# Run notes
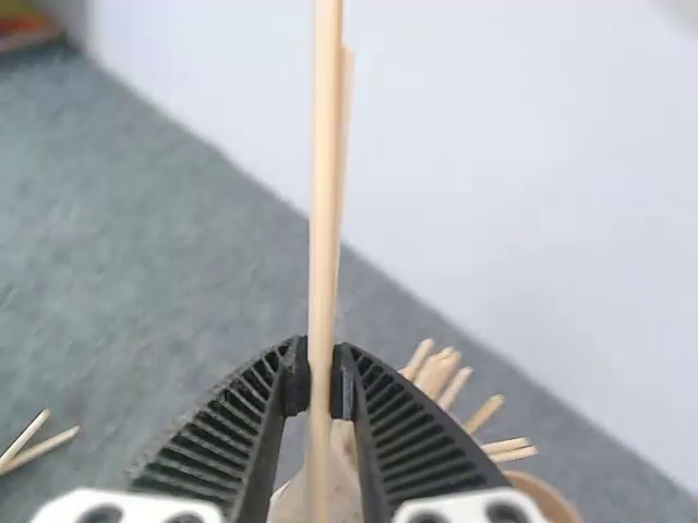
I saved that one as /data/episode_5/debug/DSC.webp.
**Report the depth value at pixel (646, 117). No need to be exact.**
Estimated at 14 inches.

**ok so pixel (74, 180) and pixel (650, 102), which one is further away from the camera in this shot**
Pixel (74, 180).

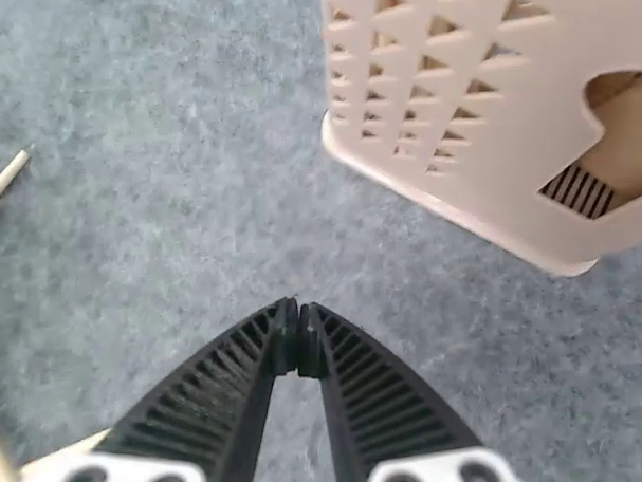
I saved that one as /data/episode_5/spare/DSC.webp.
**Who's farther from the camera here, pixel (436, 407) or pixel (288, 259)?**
Pixel (288, 259) is farther.

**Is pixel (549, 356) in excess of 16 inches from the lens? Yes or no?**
no

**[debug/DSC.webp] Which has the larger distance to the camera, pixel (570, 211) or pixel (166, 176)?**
That's pixel (166, 176).

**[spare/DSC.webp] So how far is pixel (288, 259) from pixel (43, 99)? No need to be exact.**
Looks like 6 inches.

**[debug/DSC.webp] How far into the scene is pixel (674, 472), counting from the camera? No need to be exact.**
20 inches, roughly.

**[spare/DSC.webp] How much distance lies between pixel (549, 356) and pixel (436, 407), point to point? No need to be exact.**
roughly 5 inches

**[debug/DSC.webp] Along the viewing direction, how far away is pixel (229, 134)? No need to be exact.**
23 inches.

